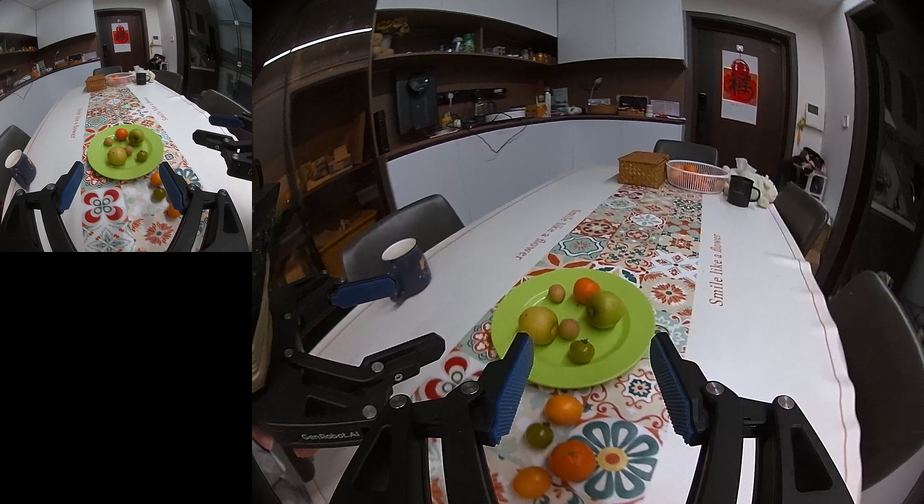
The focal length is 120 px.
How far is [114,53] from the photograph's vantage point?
2.09 meters

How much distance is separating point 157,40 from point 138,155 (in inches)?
98.68

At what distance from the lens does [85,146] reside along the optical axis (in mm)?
383

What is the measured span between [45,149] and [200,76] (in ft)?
8.36

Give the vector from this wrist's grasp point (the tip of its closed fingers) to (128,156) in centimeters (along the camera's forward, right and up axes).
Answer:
(20.0, 1.2, -4.4)

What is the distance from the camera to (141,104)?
622 mm

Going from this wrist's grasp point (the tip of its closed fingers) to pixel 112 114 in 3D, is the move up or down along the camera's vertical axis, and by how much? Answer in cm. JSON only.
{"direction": "up", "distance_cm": 9.4}

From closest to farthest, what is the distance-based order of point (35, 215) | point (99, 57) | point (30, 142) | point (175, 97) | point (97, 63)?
point (35, 215), point (30, 142), point (175, 97), point (97, 63), point (99, 57)

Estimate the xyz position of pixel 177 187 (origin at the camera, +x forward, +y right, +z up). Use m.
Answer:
(0.074, 0.039, -0.045)

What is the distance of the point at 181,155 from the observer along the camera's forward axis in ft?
1.03

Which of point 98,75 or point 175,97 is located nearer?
point 175,97

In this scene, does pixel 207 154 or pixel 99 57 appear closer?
pixel 207 154

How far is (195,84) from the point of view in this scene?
1920 millimetres

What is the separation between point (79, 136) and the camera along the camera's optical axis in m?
0.43

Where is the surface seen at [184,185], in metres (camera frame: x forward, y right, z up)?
(0.075, 0.045, -0.044)

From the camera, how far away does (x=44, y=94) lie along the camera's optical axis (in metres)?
1.37

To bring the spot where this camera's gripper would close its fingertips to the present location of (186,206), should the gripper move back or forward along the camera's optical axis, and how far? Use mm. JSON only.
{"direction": "back", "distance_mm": 71}

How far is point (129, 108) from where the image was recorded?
1.921 feet

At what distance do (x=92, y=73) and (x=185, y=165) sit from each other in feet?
6.45

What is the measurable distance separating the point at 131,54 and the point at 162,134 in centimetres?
233.7

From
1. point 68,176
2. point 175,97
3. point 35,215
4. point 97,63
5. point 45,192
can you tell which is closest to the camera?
point 45,192

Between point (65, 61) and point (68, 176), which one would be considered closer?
point (68, 176)

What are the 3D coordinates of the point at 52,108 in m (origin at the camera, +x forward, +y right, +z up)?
(0.727, -0.519, 0.128)

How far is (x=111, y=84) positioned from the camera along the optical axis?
0.99 metres

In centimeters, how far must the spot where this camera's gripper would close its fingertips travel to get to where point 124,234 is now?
16.9

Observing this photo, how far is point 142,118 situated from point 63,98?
2.375 feet

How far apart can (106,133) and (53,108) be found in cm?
57.1
